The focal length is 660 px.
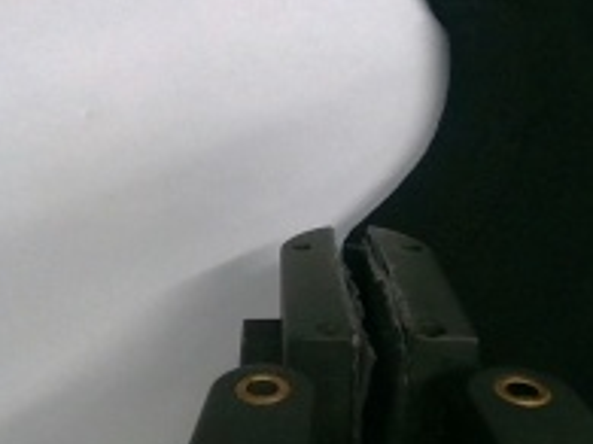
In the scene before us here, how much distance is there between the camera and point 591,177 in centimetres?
13.5

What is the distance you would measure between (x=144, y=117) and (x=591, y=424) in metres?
0.10

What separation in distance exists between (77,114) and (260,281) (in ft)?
0.17

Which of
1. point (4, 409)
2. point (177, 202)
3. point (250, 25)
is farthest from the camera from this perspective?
point (250, 25)

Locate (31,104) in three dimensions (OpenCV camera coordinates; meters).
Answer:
(-0.053, -0.023, 0.132)

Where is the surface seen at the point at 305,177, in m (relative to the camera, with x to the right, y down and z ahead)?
(0.002, -0.009, 0.130)

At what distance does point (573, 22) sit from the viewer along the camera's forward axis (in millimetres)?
157

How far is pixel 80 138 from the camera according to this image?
0.13 metres

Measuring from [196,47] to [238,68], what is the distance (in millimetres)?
11

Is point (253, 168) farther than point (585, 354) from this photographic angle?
Yes

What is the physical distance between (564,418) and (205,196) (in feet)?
0.26

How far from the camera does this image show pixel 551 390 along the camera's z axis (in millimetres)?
71

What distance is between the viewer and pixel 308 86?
0.14m

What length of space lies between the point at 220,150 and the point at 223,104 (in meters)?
0.01

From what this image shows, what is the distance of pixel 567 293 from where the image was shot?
12.2 cm

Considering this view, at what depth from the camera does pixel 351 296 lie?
0.287 ft

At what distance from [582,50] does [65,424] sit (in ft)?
0.44

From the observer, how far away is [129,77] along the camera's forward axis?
138mm

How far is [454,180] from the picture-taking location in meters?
0.13

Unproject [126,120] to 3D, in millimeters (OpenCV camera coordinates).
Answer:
(-34, -20, 132)

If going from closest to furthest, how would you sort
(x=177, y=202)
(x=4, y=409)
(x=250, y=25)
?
(x=4, y=409) → (x=177, y=202) → (x=250, y=25)

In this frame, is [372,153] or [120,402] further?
[372,153]

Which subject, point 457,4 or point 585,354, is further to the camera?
point 457,4
